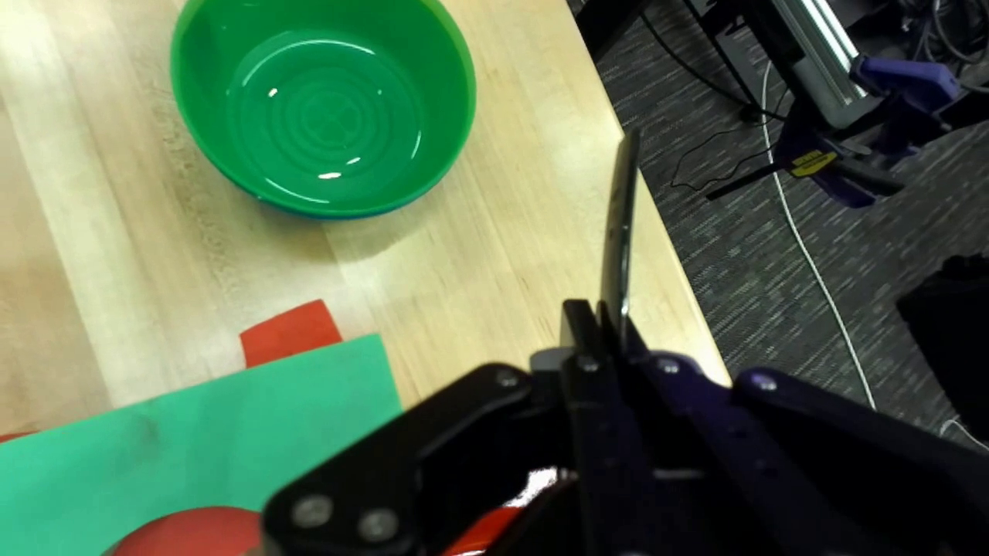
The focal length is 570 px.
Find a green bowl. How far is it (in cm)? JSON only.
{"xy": [324, 86], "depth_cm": 27.7}
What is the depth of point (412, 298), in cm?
28.6
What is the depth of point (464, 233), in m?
0.300
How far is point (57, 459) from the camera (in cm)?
16.6
